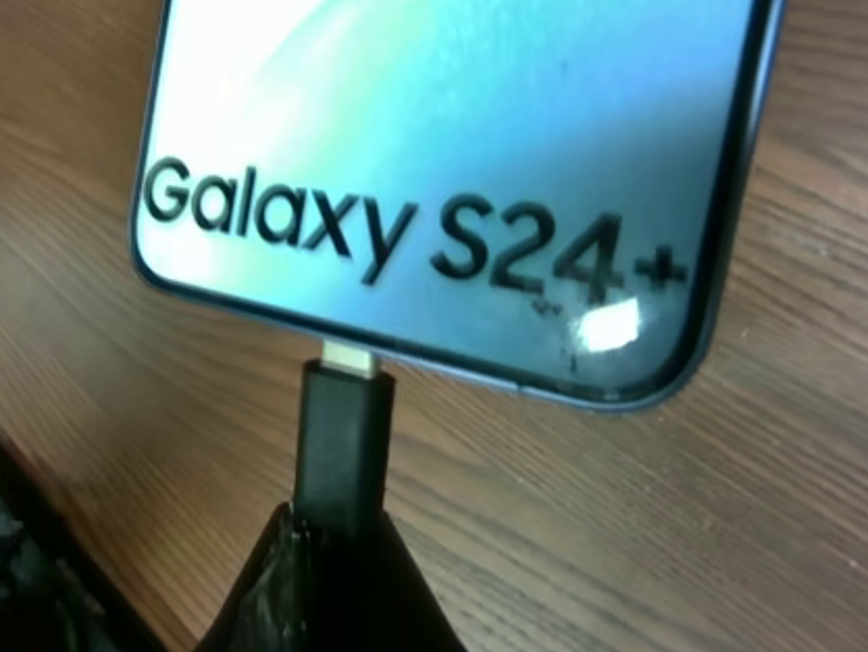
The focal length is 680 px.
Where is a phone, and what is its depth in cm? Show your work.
Location: (454, 101)
Opposite edges: (155, 74), (744, 173)
Apparent size = sqrt((744 - 155)^2 + (173 - 74)^2) = 597 px
Actual size: about 7.0 cm
Distance = focal length * actual size / apparent size = 680 * 7.0 / 597 = 8.0 cm
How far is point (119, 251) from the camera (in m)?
0.412
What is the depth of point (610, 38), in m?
0.067
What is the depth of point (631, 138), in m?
0.066
